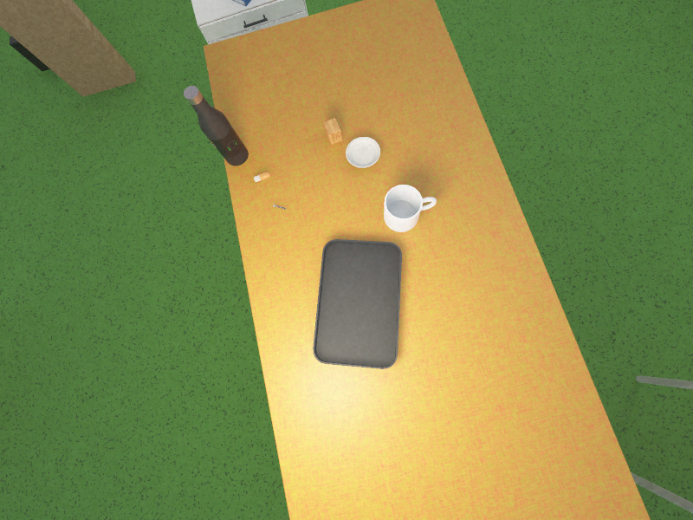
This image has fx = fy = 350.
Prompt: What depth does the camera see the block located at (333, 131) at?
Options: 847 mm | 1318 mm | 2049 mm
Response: 847 mm

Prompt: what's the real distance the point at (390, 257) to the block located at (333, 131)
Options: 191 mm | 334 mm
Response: 334 mm

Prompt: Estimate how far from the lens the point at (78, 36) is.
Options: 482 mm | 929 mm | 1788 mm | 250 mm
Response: 1788 mm

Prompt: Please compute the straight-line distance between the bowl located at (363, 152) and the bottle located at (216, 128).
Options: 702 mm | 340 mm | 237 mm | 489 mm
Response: 340 mm

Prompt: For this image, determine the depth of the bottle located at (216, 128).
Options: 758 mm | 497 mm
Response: 758 mm

